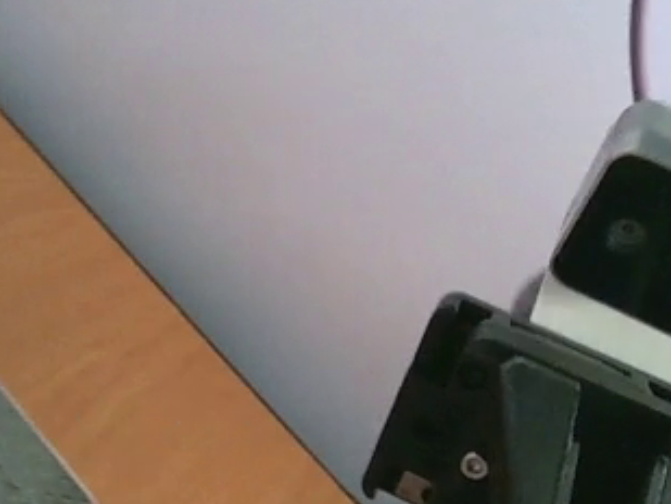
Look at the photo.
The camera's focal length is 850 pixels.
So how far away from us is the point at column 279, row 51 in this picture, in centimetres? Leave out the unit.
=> 76.4
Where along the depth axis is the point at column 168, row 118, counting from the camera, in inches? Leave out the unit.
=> 32.0
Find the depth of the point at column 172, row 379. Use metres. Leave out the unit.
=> 0.697
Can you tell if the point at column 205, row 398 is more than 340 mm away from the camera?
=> yep
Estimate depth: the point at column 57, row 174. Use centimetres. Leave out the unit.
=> 78.3
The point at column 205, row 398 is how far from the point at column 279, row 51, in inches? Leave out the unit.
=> 12.2
